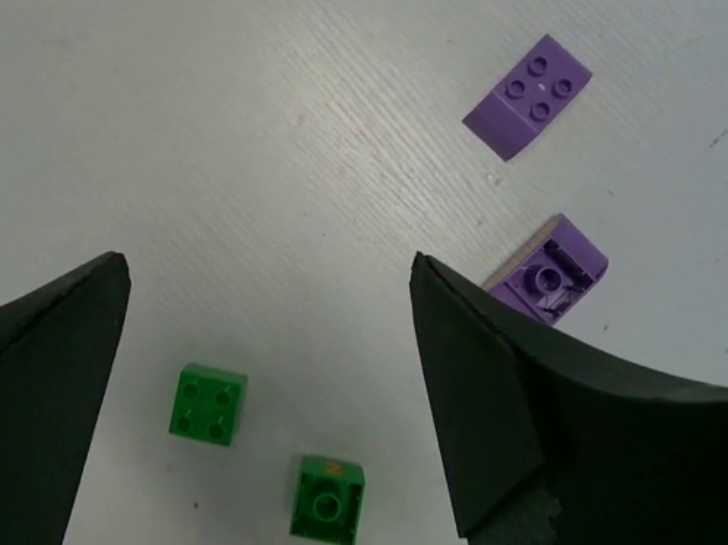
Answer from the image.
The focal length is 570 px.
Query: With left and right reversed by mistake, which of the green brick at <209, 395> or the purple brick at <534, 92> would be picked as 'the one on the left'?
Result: the purple brick
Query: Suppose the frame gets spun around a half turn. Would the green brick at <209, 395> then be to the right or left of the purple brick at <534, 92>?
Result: right
